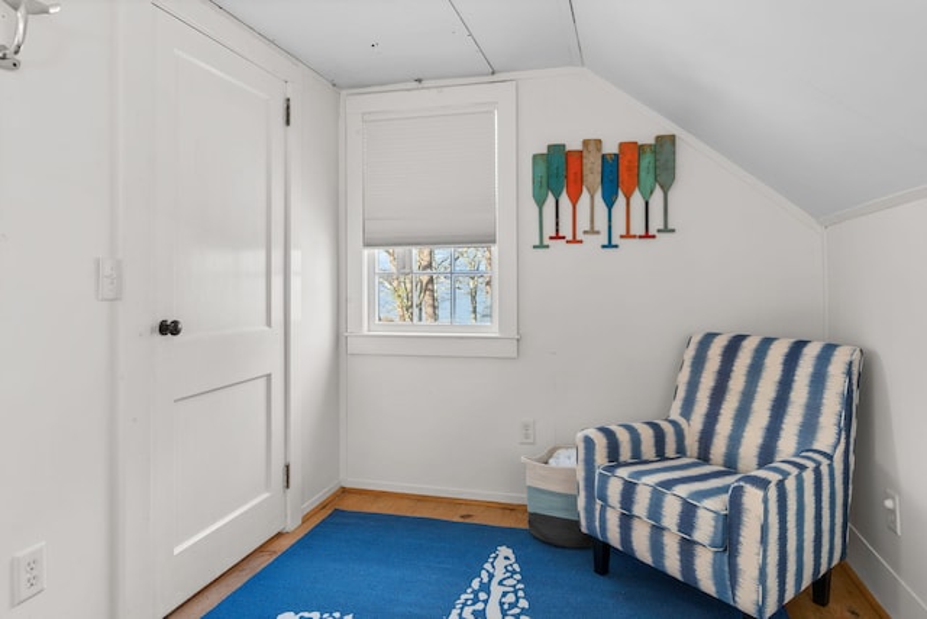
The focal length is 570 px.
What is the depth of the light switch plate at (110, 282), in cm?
168.2
